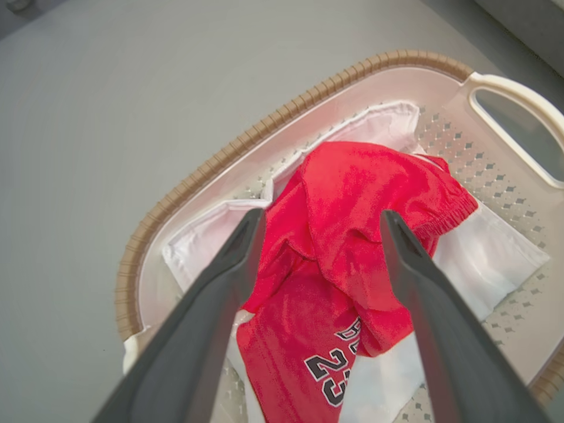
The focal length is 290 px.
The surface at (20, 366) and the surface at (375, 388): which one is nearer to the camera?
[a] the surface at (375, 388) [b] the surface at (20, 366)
a
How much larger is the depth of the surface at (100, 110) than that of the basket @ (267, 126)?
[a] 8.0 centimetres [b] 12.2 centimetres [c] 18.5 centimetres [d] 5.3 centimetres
c
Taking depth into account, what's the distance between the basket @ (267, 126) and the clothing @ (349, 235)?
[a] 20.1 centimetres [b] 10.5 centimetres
b
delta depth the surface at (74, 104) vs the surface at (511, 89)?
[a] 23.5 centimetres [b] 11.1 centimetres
a
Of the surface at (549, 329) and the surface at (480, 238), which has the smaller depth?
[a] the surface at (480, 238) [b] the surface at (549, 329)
b
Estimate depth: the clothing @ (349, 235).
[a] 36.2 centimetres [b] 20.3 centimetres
b
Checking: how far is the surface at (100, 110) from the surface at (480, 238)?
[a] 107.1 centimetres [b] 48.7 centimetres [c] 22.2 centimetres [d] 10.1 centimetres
b
